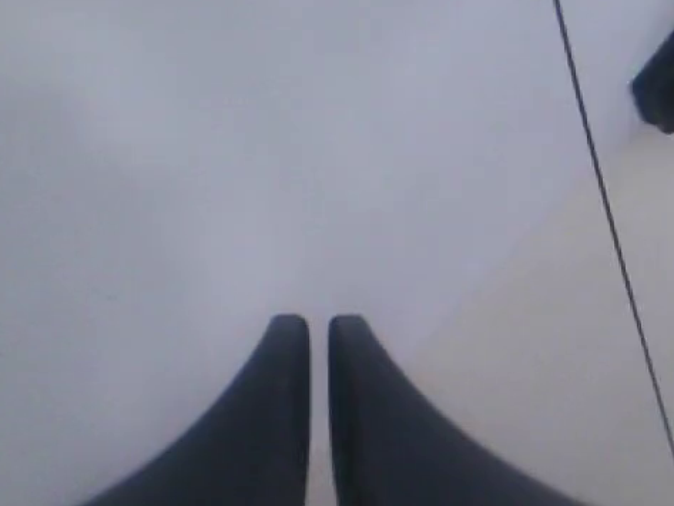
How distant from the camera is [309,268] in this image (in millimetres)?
648

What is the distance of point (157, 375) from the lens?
1.847 ft

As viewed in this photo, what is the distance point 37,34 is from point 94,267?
16.6 cm

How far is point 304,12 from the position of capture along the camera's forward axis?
23.42 inches

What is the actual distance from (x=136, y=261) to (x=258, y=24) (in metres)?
0.216

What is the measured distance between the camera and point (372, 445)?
0.254 ft

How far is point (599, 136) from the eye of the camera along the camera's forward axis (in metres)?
0.937

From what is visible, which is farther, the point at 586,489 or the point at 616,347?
the point at 616,347

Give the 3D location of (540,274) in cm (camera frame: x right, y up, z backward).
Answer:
(25.0, -2.6, -87.6)

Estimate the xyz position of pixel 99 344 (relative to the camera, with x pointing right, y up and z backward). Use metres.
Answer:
(-0.176, -0.067, -0.524)

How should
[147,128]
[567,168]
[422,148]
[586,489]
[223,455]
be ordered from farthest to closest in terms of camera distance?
[567,168], [422,148], [586,489], [147,128], [223,455]

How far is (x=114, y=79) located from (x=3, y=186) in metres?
0.107

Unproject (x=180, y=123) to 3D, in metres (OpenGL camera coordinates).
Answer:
(-0.121, 0.100, -0.535)

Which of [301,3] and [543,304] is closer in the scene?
[301,3]

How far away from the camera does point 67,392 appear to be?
0.516 m

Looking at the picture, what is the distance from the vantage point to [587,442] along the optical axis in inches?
25.01

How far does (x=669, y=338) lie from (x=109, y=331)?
527 millimetres

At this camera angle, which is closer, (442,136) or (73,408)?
(73,408)

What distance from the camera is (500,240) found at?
834 millimetres

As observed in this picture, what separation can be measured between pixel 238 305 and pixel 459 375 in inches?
11.16

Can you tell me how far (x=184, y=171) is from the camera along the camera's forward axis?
545 mm

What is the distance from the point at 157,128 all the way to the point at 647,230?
0.629 metres

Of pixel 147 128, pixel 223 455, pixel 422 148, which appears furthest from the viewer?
pixel 422 148
